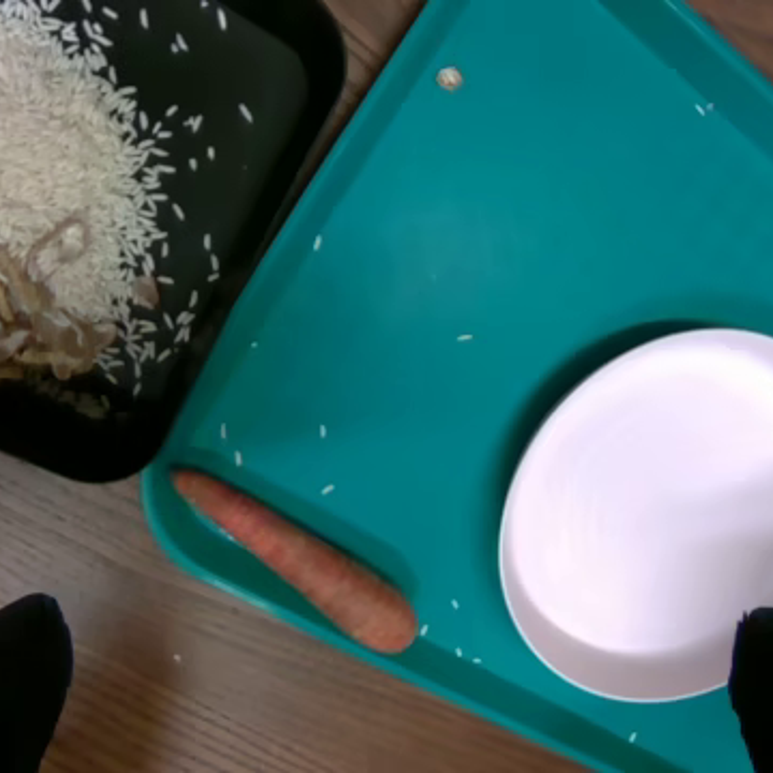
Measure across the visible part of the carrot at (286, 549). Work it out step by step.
Actual size ≈ 12.4 cm
Edge pixels: (177, 470), (411, 641)
Apparent size = √((411 − 177)² + (641 − 470)²) = 290 px
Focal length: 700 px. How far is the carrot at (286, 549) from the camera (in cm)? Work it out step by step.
Distance from the camera = focal length × actual size / apparent size = 700 × 12.4 / 290 = 29.9 cm
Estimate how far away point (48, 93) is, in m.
0.25
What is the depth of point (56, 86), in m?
0.25
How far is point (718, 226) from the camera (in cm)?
30.9
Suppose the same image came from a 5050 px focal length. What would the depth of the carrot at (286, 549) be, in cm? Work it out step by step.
Distance from the camera = focal length × actual size / apparent size = 5050 × 12.4 / 290 = 215.9 cm
